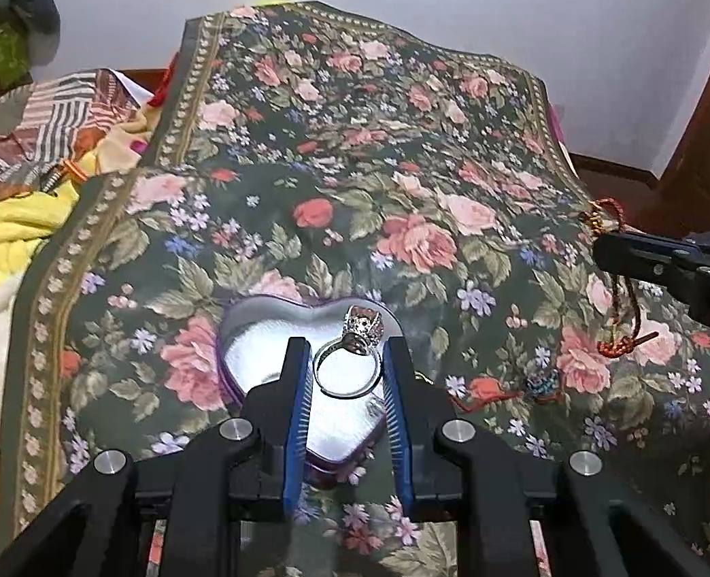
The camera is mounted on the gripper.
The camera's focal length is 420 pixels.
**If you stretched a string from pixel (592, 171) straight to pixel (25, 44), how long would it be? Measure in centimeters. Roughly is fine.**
Close to 270 centimeters.

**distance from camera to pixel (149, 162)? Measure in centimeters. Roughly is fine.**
It's about 44 centimeters away.

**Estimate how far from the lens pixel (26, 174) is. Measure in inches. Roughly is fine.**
It's 22 inches away.

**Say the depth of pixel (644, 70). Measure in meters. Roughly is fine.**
It's 1.45 meters away.

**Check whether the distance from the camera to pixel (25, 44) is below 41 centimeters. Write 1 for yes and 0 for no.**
0

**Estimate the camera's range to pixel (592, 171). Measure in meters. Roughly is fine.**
Roughly 1.89 meters.

